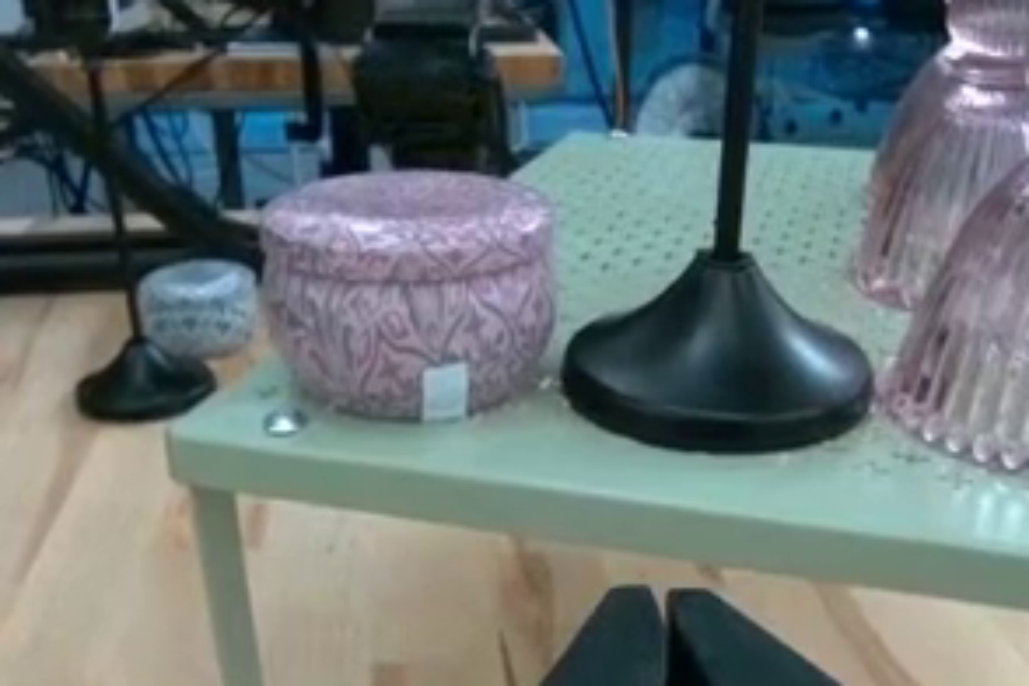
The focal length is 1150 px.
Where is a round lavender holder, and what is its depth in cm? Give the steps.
Position in the image: (407, 253)
Endpoints: (267, 295), (551, 295)
Size in the image = 551 - 267 = 284 px
Physical size: about 5.7 cm
Distance = focal length * physical size / size in the image = 1150 * 5.7 / 284 = 23.1 cm
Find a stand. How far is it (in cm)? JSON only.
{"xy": [708, 372], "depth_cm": 22.8}
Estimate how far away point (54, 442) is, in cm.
53.1
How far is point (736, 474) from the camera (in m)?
0.219
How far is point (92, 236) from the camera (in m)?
0.754
